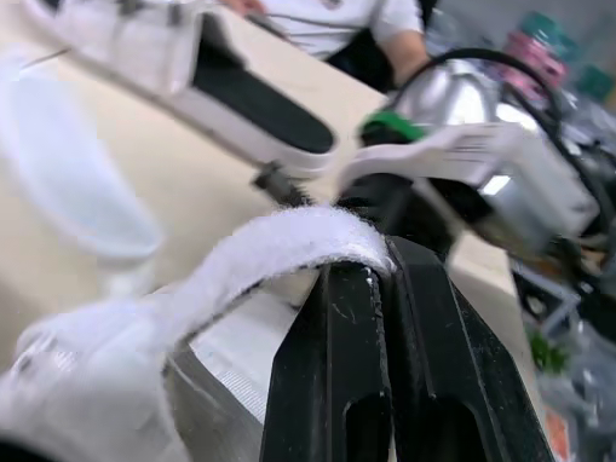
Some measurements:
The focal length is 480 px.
### For the point at (390, 11) and the white strap at (293, 246), whose distance to the camera is larger?
the point at (390, 11)

### please estimate depth for the point at (487, 213)
Approximately 19.6 cm.

### Of the point at (306, 136) and the point at (376, 197), which one is farther from the camera?
The point at (306, 136) is more distant.

### Next: depth of the point at (442, 241) minus depth of the point at (285, 246).
12.9 cm farther.

### How far is the point at (295, 3) from me, looking through this camera?
Somewhere near 100.2 cm.

### Report the point-to-point distance between the white strap at (293, 246) and the point at (390, 11).
approx 109.5 cm

